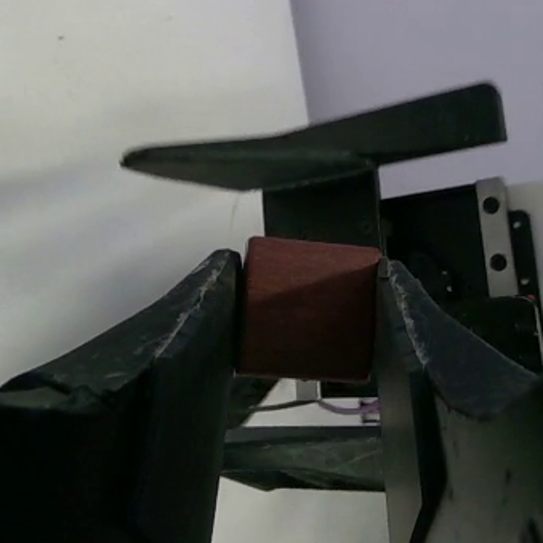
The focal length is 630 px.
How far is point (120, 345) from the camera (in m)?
0.089
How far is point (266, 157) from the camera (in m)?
0.198
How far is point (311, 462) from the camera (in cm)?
17.9
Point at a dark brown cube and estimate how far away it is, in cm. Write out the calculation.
Location: (308, 308)
Endpoints: (303, 378), (314, 244)
Span in pixels = √((314 - 303)² + (378 - 244)²) = 134 px
Real span ≈ 2.9 cm
Depth = focal length × real span / span in pixels = 630 × 2.9 / 134 = 13.6 cm
